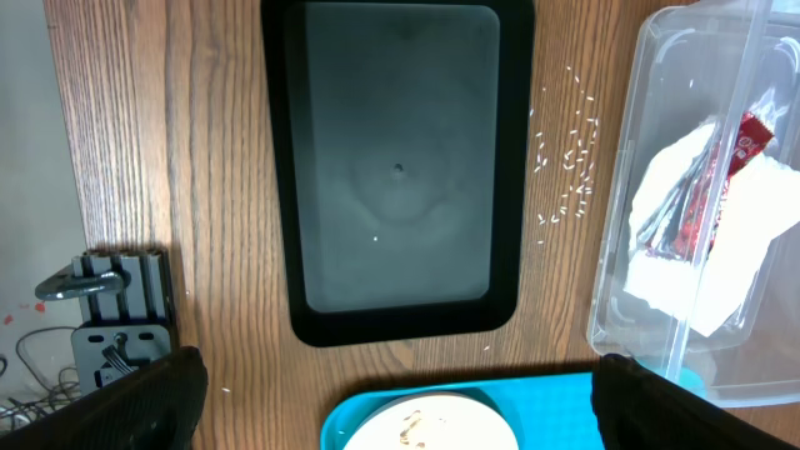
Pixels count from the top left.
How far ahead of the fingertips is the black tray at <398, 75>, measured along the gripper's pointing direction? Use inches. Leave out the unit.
10.4

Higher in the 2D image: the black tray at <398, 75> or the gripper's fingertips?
The black tray at <398, 75>.

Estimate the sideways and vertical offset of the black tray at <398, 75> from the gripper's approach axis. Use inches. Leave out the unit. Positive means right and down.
(-0.1, -1.5)

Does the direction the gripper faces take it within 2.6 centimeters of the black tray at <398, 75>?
No.

